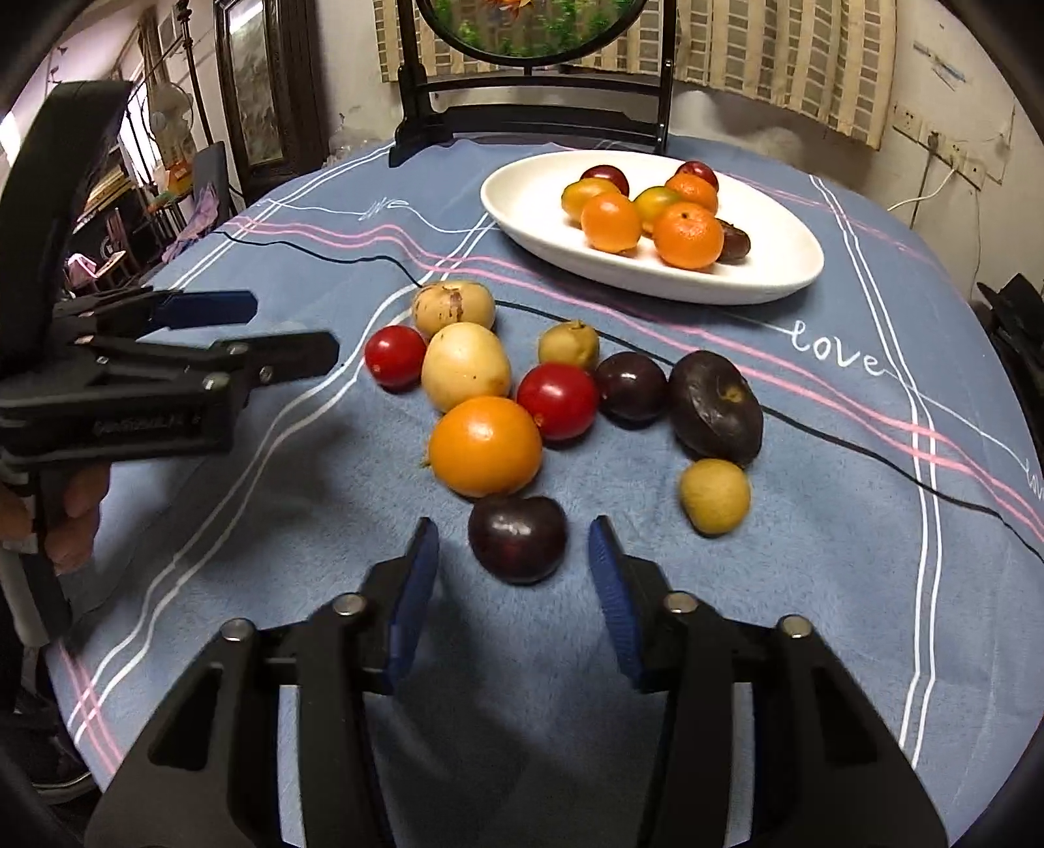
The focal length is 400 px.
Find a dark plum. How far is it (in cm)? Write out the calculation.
Position in the image: (518, 539)
Edge pixels: (468, 540), (568, 540)
Size in pixels = 568 - 468 = 100 px
Physical size: about 3.0 cm
Distance from the camera = focal length * physical size / size in pixels = 400 * 3.0 / 100 = 12.0 cm
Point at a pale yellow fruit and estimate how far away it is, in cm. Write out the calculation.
Position in the image: (463, 366)
Edge pixels: (421, 376), (505, 353)
Size in pixels = sqrt((505 - 421)^2 + (376 - 353)^2) = 87 px
Physical size: about 3.4 cm
Distance from the camera = focal length * physical size / size in pixels = 400 * 3.4 / 87 = 15.6 cm
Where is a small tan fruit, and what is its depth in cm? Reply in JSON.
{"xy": [715, 496], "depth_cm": 12.0}
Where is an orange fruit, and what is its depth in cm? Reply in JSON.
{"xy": [485, 446], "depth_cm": 12.4}
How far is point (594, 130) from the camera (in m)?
0.387
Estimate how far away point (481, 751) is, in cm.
8.9
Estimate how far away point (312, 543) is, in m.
0.133
